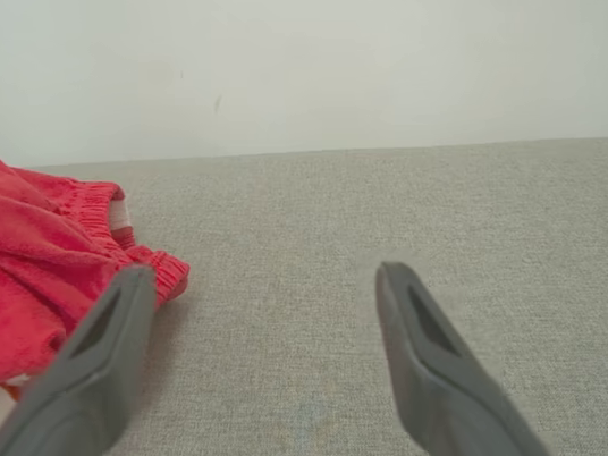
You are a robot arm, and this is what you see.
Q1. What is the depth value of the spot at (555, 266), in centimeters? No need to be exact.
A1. About 32 cm.

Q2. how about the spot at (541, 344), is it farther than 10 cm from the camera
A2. Yes.

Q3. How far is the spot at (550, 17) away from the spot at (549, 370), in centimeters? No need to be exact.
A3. About 45 cm.

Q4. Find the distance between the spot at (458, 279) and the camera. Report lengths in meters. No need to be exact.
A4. About 0.31 m.

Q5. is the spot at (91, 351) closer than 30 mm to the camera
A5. No.

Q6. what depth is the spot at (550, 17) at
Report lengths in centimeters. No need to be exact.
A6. About 58 cm.

